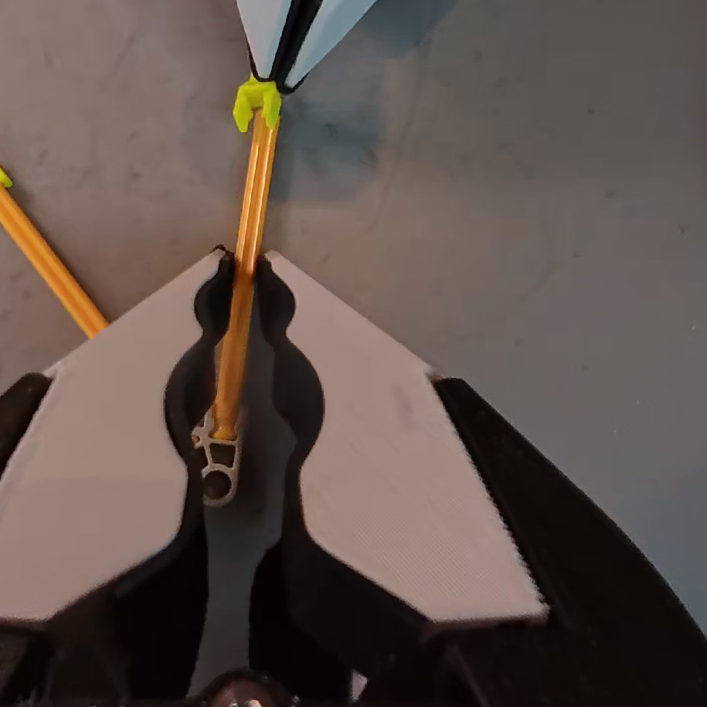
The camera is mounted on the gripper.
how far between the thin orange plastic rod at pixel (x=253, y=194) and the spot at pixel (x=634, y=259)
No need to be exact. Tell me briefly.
About 10cm, straight-line.

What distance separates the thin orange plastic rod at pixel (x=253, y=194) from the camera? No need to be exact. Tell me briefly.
The thin orange plastic rod at pixel (x=253, y=194) sits about 15cm away.

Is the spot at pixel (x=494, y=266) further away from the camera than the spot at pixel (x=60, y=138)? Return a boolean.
true

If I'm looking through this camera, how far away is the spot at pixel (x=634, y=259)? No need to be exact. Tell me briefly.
Looks like 18cm.

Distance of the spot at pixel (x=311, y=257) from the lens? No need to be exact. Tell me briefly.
Looks like 16cm.

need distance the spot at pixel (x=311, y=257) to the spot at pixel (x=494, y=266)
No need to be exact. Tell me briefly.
Close to 5cm.

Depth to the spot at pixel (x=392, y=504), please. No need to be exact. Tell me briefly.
About 8cm.

